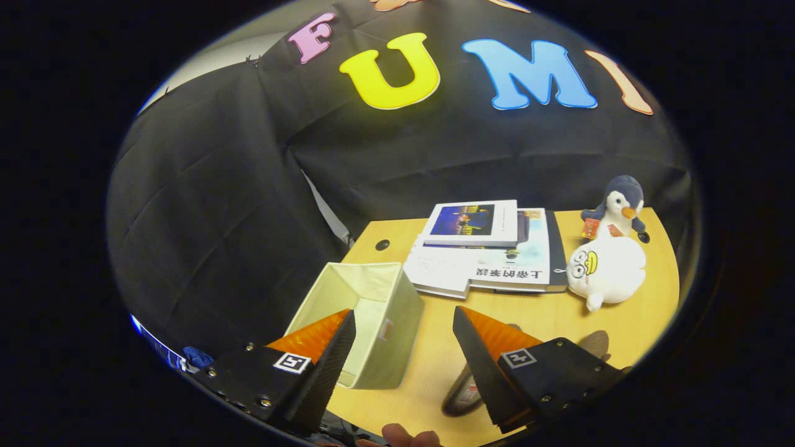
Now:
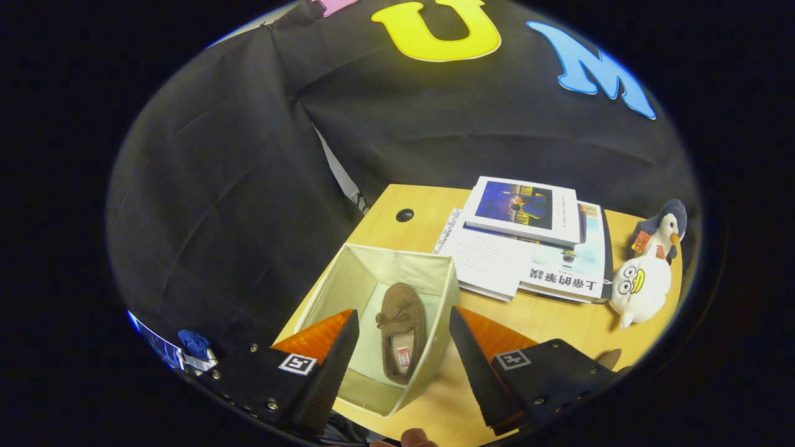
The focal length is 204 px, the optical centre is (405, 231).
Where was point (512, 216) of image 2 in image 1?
[458, 230]
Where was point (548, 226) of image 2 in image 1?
[488, 232]
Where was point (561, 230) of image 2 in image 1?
[500, 234]
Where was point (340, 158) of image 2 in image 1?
[328, 202]
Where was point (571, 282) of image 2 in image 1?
[515, 274]
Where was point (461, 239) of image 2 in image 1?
[420, 255]
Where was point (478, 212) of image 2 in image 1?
[432, 232]
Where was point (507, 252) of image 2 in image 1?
[456, 259]
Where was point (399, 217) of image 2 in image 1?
[377, 247]
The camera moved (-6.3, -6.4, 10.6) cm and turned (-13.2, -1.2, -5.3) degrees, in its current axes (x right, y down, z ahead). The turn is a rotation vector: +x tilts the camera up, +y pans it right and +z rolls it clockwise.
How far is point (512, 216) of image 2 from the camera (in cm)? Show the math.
Same point in image 1: (458, 230)
Lens distortion: too large to triangulate
Estimated depth ~ 35.4 cm
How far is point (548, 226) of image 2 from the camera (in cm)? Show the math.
Same point in image 1: (488, 232)
Lens distortion: too large to triangulate
Estimated depth ~ 30.9 cm
